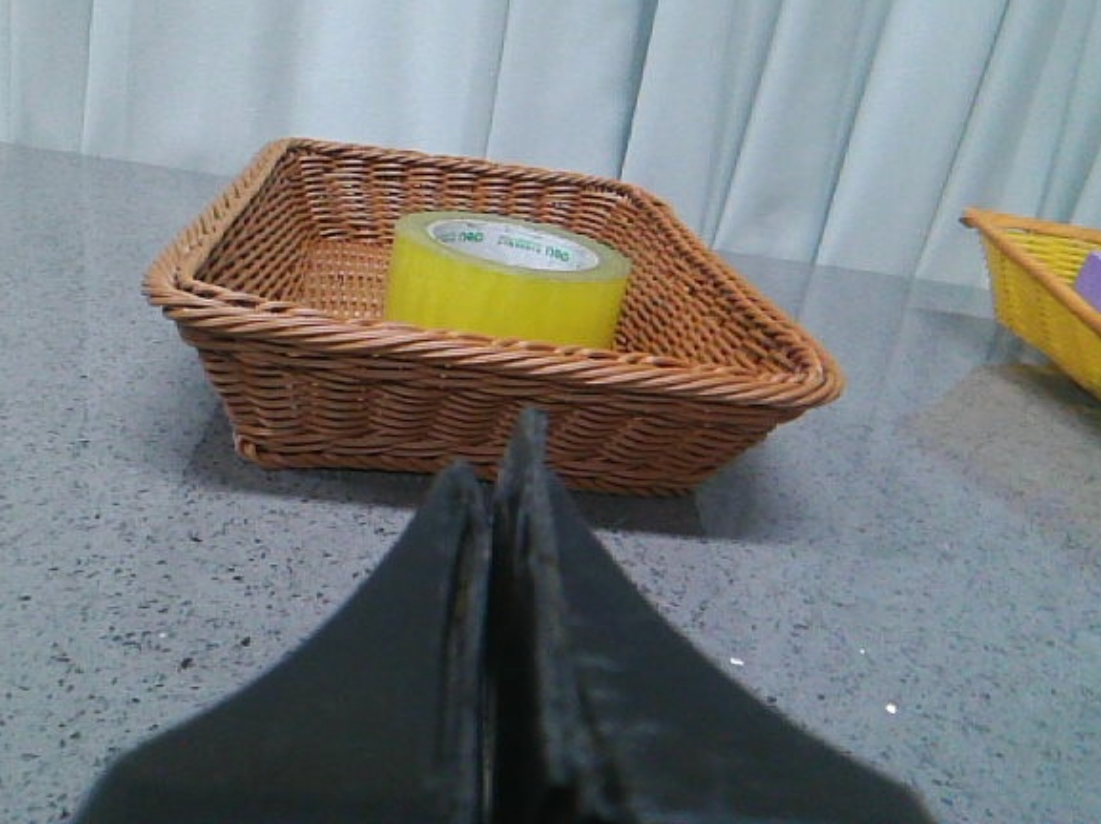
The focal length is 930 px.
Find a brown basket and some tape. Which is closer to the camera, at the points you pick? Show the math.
Brown basket: at (271, 281), depth ≈ 45.4 cm
Tape: at (468, 271), depth ≈ 38.6 cm
Comparison: 38.6 < 45.4
Closer: tape
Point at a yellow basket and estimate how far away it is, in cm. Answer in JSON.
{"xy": [1019, 250], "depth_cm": 58.9}
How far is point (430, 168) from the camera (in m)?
0.600
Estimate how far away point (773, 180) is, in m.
0.809
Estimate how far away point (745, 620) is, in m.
0.295
